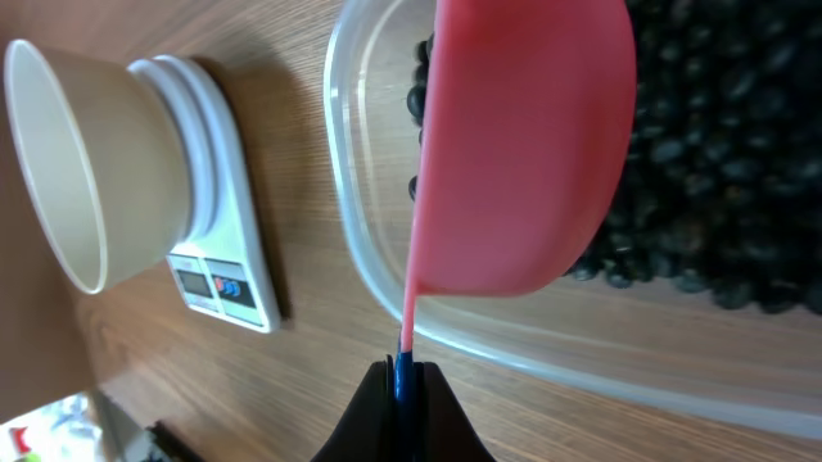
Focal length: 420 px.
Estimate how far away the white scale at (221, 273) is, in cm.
32.9
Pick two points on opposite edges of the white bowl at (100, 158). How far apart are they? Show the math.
Real size ≈ 13.8 cm
Edge pixels: (67, 53), (139, 271)
Apparent size = √((139 - 67)² + (271 - 53)²) = 230 px
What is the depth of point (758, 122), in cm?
10.5
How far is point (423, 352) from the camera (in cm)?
24.3
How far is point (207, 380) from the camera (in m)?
0.479
